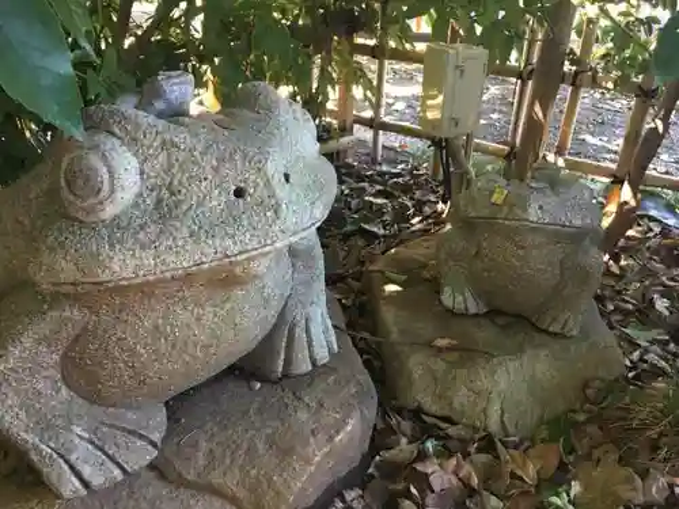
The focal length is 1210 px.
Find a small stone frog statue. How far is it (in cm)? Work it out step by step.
Position in the image: (523, 249)
Opposite edges: (437, 255), (599, 243)
Size in the image = √((599 − 437)² + (255 − 243)²) = 162 px
Physical size ≈ 37.9 cm
Depth = focal length × physical size / size in the image = 1210 × 37.9 / 162 = 283.1 cm
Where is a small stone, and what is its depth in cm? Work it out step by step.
Position in the image: (482, 354)
Opposite edges: (371, 308), (615, 376)
Size in the image = √((615 − 371)² + (376 − 308)²) = 253 px
Physical size ≈ 59.5 cm
Depth = focal length × physical size / size in the image = 1210 × 59.5 / 253 = 284.6 cm
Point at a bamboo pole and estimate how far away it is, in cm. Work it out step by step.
Position in the image: (497, 69)
Opposite edges: (353, 48), (636, 88)
Size in the image = √((636 − 353)² + (88 − 48)²) = 286 px
Physical size ≈ 89.8 cm
Depth = focal length × physical size / size in the image = 1210 × 89.8 / 286 = 379.9 cm
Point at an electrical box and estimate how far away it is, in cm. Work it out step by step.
Position in the image: (452, 88)
Opposite edges: (444, 137), (459, 44)
Size in the image = √((459 − 444)² + (137 − 44)²) = 94 px
Physical size ≈ 25.9 cm
Depth = focal length × physical size / size in the image = 1210 × 25.9 / 94 = 333.4 cm
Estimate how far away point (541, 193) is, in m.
2.801
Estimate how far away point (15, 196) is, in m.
2.228
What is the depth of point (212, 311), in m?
2.280
